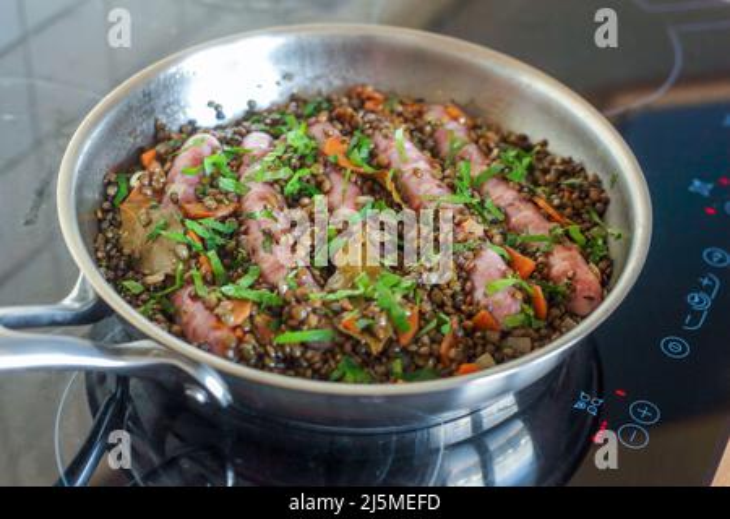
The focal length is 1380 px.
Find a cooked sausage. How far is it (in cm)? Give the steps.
Pixel: (435, 188)
Edge pixels: (382, 137), (513, 313)
Apparent span = √((513 - 382)² + (313 - 137)²) = 219 px
Real span ≈ 10.2 cm
Distance from the camera = focal length × real span / apparent span = 1380 × 10.2 / 219 = 64.3 cm
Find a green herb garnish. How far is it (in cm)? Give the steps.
Pixel: (253, 295)
Edge pixels: (221, 287), (283, 302)
Apparent span = √((283 - 221)² + (302 - 287)²) = 64 px
Real span ≈ 2.7 cm
Distance from the camera = focal length × real span / apparent span = 1380 × 2.7 / 64 = 58.2 cm
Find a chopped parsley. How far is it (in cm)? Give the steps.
Pixel: (305, 336)
Edge pixels: (274, 339), (333, 334)
Apparent span = √((333 - 274)² + (339 - 334)²) = 59 px
Real span ≈ 2.4 cm
Distance from the camera = focal length × real span / apparent span = 1380 × 2.4 / 59 = 56.1 cm
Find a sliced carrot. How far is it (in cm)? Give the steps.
Pixel: (206, 213)
Edge pixels: (182, 210), (234, 210)
Apparent span = 234 - 182 = 52 px
Real span ≈ 2.3 cm
Distance from the camera = focal length × real span / apparent span = 1380 × 2.3 / 52 = 61.0 cm
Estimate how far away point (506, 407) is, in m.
0.570
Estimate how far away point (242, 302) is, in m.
0.580
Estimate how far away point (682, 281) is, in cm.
63.0
